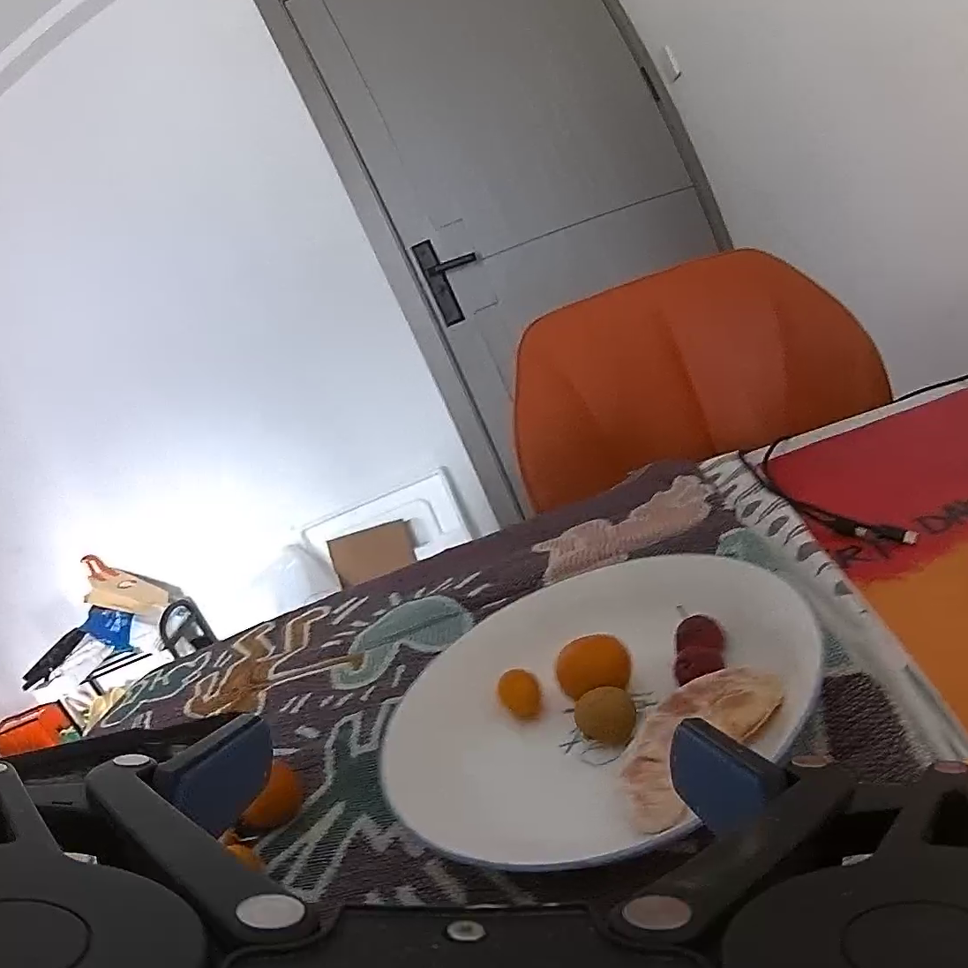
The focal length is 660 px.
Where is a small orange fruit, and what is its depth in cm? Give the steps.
Location: (596, 660)
Endpoints: (556, 673), (629, 657)
Size in pixels = sqrt((629 - 556)**2 + (673 - 657)**2) = 75 px
Actual size ~ 3.7 cm
Distance = focal length * actual size / size in pixels = 660 * 3.7 / 75 = 32.6 cm
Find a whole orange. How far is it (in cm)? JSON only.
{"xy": [278, 804], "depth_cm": 33.4}
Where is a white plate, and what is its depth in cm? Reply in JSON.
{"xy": [489, 788], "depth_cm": 29.6}
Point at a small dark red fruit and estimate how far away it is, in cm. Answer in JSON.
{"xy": [694, 660], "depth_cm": 28.5}
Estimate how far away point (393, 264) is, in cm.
159.1
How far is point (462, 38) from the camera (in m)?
1.326
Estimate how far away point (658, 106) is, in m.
1.377
